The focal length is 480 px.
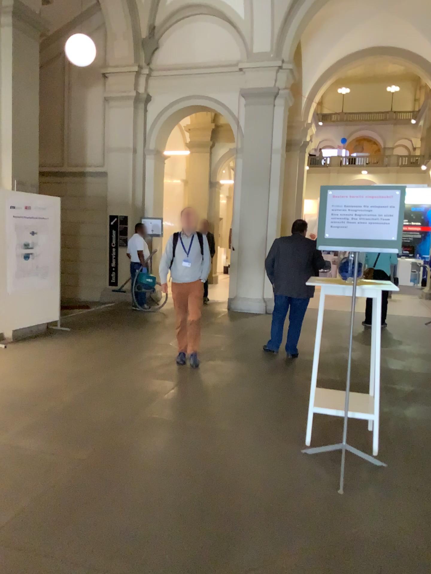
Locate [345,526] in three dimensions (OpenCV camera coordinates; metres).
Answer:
(0.67, 1.25, 2.46)

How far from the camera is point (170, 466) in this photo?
9.84ft

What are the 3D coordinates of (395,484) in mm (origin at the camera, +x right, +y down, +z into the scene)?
(1088, 1213, 2896)

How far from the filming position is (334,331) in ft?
11.2

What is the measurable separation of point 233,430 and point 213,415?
334 mm

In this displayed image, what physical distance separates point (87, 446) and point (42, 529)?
0.90 meters

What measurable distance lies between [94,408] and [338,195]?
2556 mm

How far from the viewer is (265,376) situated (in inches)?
195

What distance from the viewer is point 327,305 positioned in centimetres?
324

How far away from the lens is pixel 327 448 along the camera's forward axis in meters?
3.32

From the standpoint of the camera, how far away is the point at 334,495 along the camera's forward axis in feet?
9.02

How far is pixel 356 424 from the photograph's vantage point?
3.74 metres

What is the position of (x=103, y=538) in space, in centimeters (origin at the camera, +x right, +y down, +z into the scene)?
(-54, 121, 228)

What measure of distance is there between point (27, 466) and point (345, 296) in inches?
89.9

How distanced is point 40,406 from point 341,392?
2.44 meters

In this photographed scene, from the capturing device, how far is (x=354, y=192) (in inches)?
114

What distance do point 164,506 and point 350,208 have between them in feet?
6.68

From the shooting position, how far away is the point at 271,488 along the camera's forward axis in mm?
2791
